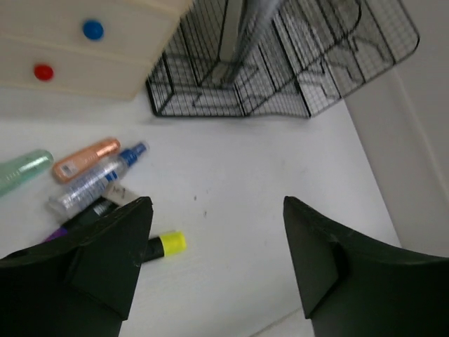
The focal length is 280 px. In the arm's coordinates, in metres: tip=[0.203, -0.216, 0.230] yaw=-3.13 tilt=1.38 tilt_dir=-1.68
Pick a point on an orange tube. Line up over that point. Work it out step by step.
Orange tube: at (85, 159)
Going straight down, the gripper lands at: (115, 257)
Offset right in the picture ≈ -0.056 m
Offset up in the picture ≈ 0.106 m
Picture right, in the arm's axes = (cos(yaw), sin(yaw)) = (cos(-3.13), sin(-3.13)) = (-1.000, -0.012)
Picture up, in the arm's axes = (-sin(yaw), cos(yaw)) = (0.012, -1.000)
Move = offset right × picture right + offset up × picture up = -0.056 × (-1.000, -0.012) + 0.106 × (0.012, -1.000) = (0.057, -0.105) m
Goal = tip + move = (0.203, -0.216) + (0.057, -0.105) = (0.260, -0.321) m
Distance to move = √(0.057² + (-0.105)²) = 0.119 m
Lined up to begin with (within 0.02 m)? 0.119 ≥ 0.02, so no
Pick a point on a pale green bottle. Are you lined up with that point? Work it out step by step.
Pale green bottle: at (22, 173)
Going straight down, the gripper lands at: (115, 257)
Offset right in the picture ≈ -0.111 m
Offset up in the picture ≈ 0.074 m
Picture right, in the arm's axes = (cos(yaw), sin(yaw)) = (cos(-3.13), sin(-3.13)) = (-1.000, -0.012)
Picture up, in the arm's axes = (-sin(yaw), cos(yaw)) = (0.012, -1.000)
Move = offset right × picture right + offset up × picture up = -0.111 × (-1.000, -0.012) + 0.074 × (0.012, -1.000) = (0.112, -0.073) m
Goal = tip + move = (0.203, -0.216) + (0.112, -0.073) = (0.315, -0.289) m
Distance to move = √(0.112² + (-0.073)²) = 0.134 m
Lined up (within 0.02 m)? 0.134 ≥ 0.02, so no
